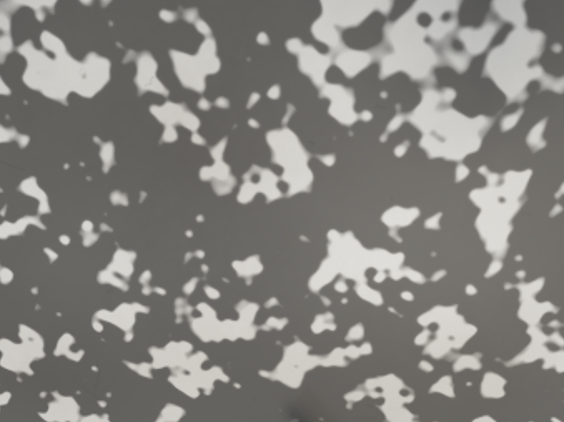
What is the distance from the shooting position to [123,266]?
17.3 centimetres

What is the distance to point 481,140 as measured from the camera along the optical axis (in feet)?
0.503

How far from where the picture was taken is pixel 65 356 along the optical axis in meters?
0.186

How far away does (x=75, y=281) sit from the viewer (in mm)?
176

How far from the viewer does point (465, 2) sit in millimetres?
143

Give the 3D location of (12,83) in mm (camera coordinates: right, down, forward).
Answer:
(-62, -29, 155)

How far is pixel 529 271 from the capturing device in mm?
165

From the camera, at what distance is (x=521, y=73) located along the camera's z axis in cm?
14.7

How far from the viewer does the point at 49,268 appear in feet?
0.573

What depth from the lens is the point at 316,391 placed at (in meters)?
0.184
